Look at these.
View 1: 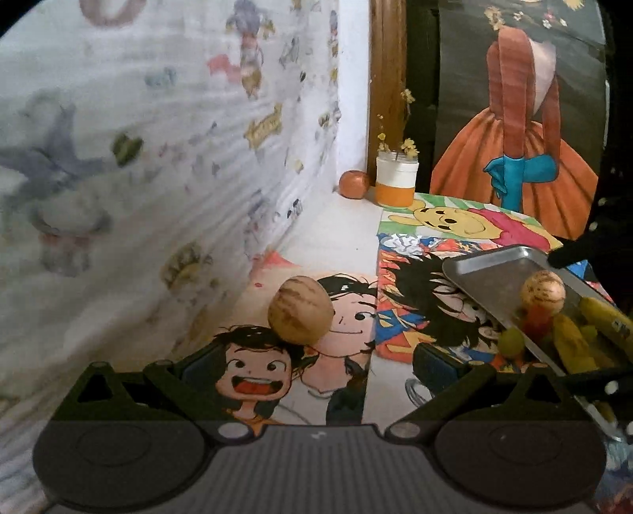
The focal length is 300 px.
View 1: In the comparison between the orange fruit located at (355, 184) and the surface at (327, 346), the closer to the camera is the surface at (327, 346).
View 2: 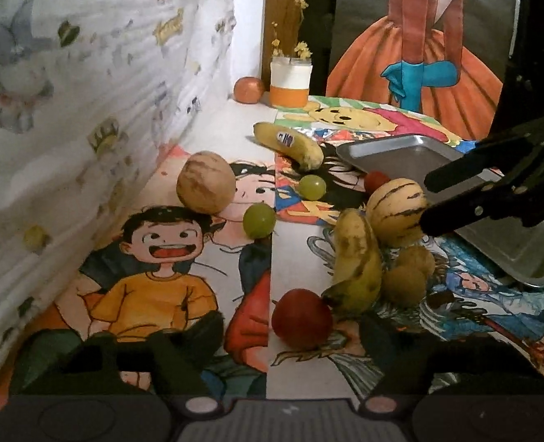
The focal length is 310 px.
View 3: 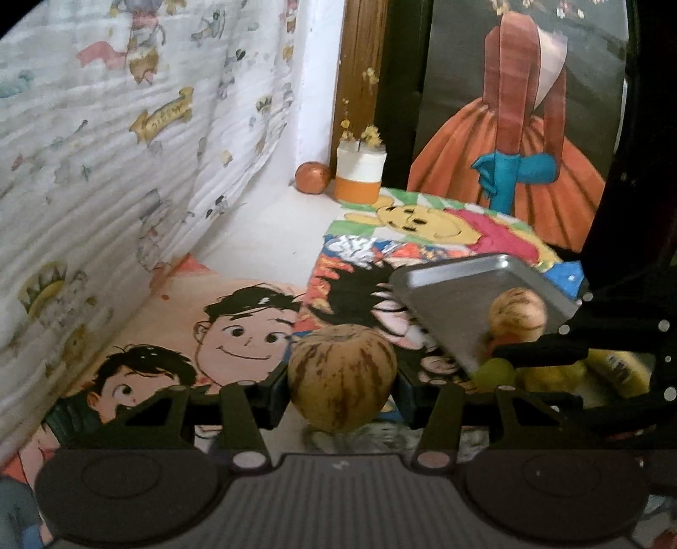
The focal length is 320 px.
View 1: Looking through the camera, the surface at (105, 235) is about 10.1 centimeters away.
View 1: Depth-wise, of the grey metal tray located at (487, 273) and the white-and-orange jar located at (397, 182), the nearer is the grey metal tray.
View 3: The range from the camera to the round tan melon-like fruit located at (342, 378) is 11.6 centimeters.
